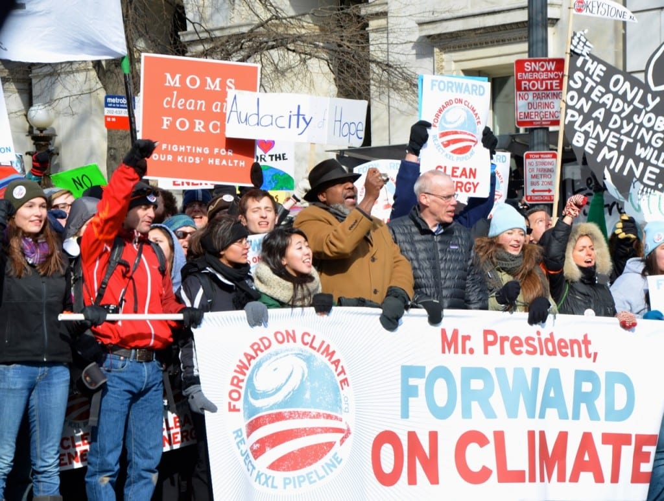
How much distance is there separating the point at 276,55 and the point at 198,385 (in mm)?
22789

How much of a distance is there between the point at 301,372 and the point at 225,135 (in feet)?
16.4

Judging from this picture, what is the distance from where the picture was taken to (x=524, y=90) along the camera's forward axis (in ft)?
61.8

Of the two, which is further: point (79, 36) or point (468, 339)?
point (79, 36)

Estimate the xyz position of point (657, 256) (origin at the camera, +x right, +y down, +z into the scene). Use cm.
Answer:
(210, 4, 1334)

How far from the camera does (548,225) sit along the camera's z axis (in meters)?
15.5

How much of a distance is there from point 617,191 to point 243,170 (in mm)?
3364

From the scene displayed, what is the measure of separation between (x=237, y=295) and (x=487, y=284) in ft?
5.14

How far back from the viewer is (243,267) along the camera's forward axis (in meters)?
11.6

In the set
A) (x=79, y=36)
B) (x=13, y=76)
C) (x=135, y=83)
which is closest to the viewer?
(x=79, y=36)

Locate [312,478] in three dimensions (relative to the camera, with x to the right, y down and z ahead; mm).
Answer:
(-102, 1172, 10605)

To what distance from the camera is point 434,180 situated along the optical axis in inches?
462

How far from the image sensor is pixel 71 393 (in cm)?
1161

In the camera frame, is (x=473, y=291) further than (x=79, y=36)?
No

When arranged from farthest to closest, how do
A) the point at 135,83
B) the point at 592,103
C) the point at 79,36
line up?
the point at 135,83 > the point at 592,103 > the point at 79,36

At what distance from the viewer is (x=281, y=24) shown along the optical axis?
31.6 meters

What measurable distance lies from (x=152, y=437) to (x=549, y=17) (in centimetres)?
1865

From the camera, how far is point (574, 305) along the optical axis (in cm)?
1285

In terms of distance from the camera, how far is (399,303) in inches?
418

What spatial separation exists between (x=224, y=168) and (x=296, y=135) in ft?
2.83

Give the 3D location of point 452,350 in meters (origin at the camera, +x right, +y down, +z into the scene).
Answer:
(0.64, 0.53, 10.89)

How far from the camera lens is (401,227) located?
468 inches

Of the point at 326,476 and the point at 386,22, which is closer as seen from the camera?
the point at 326,476
